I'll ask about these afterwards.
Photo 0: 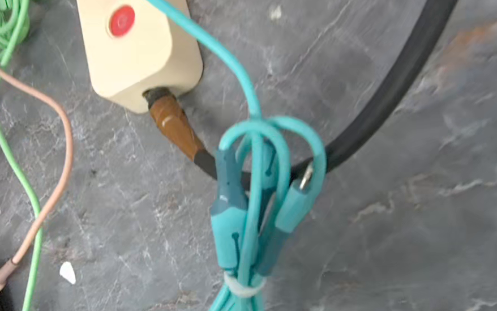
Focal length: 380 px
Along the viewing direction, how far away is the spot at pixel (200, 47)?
0.190 m.
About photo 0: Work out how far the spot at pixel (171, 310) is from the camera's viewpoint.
0.174 m.
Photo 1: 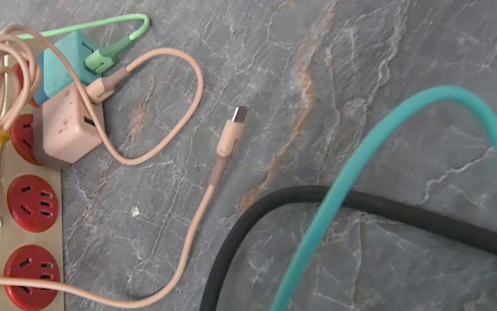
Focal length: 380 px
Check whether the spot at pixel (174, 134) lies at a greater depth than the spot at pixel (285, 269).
Yes.
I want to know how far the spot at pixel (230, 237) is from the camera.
0.179 m.
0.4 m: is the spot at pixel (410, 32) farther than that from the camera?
No.
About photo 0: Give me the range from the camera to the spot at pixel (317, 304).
0.155 m.
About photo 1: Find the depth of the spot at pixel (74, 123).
0.233 m.
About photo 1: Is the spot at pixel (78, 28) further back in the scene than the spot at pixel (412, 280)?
Yes.
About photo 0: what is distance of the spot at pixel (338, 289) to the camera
0.153 m.
